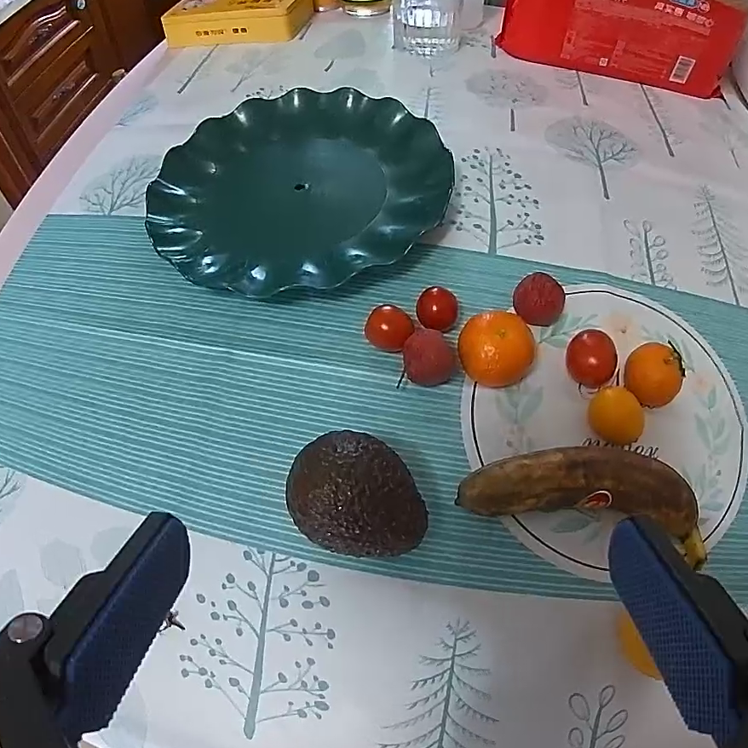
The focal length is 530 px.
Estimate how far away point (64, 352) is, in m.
0.329
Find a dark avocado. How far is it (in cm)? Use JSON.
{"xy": [355, 501], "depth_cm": 23.4}
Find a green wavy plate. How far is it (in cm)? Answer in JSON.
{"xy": [299, 189], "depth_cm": 39.2}
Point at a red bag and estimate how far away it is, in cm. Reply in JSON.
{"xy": [568, 16], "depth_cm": 44.2}
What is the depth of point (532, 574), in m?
0.265
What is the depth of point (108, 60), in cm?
129.1
